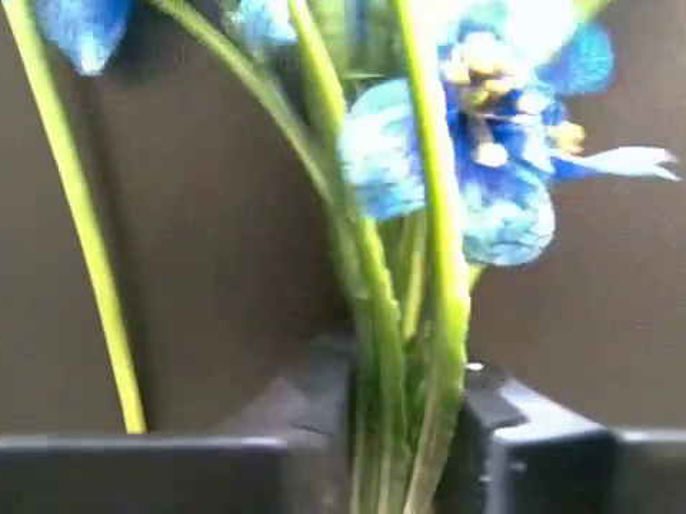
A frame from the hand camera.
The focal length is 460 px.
Q: Does the blossoms at pixel (490, 157) sit beyond the 20 cm mark from the camera? Format: JSON
A: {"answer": false}
Q: depth from camera for the point at (287, 301)
(Unit: centimeters) Format: JSON
A: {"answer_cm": 11.3}
Q: How much distance separates the camera from the point at (53, 127) in centimeters? Format: JSON
A: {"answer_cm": 10.1}
